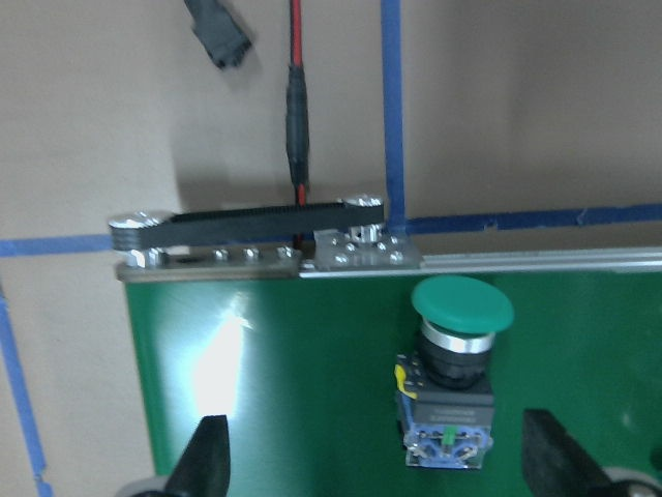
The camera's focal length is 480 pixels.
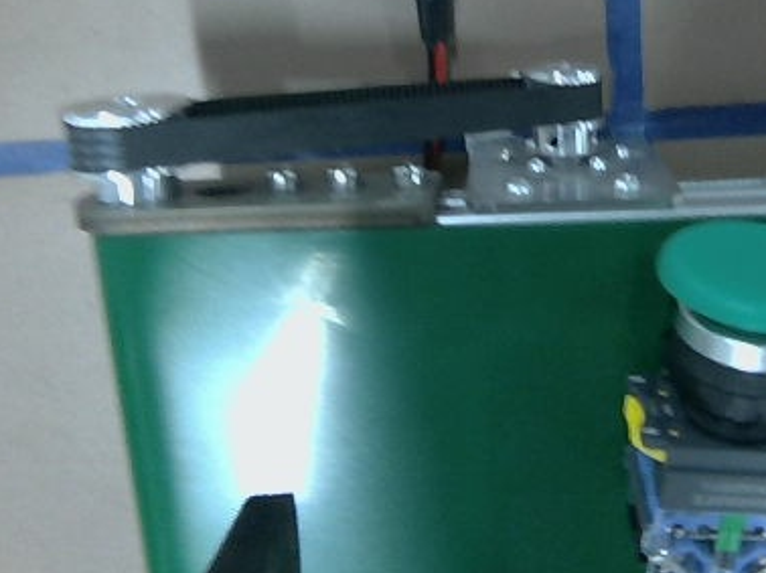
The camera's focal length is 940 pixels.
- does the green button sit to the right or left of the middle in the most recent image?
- Right.
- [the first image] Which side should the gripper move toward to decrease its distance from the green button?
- Right.
